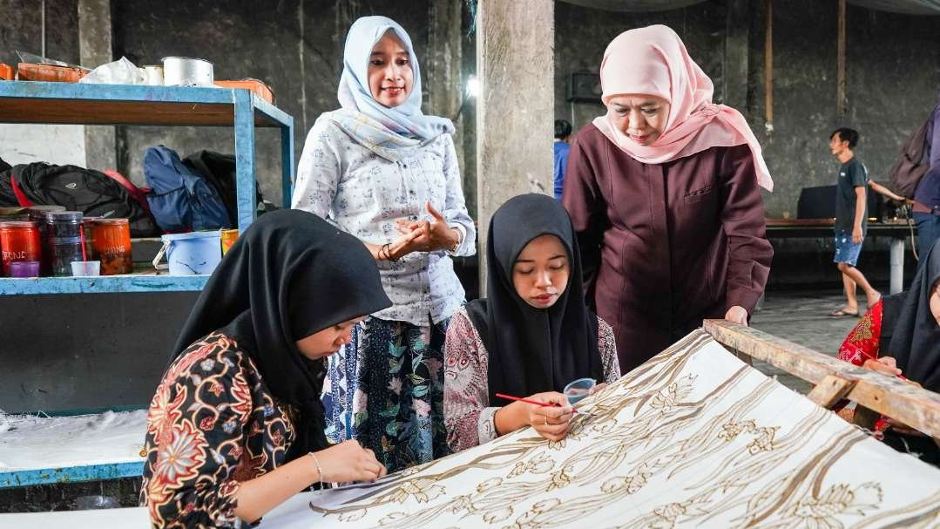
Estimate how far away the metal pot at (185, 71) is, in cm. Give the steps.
Opposite edges: (163, 71), (213, 71)
Actual size ~ 16.7 cm
Apparent size = 213 - 163 = 50 px
Focal length ~ 630 px
Depth = focal length * actual size / apparent size = 630 * 16.7 / 50 = 210.4 cm
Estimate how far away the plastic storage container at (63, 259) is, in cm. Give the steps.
Opposite edges: (66, 237), (66, 276)
Actual size ~ 12.6 cm
Apparent size = 276 - 237 = 39 px
Depth = focal length * actual size / apparent size = 630 * 12.6 / 39 = 203.5 cm
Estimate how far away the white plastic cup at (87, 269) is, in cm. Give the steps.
Opposite edges: (71, 268), (100, 268)
Actual size ~ 9.5 cm
Apparent size = 100 - 71 = 29 px
Depth = focal length * actual size / apparent size = 630 * 9.5 / 29 = 206.4 cm
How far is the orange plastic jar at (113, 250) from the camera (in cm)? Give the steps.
Opposite edges: (110, 218), (110, 275)
Actual size ~ 19.3 cm
Apparent size = 275 - 218 = 57 px
Depth = focal length * actual size / apparent size = 630 * 19.3 / 57 = 213.3 cm
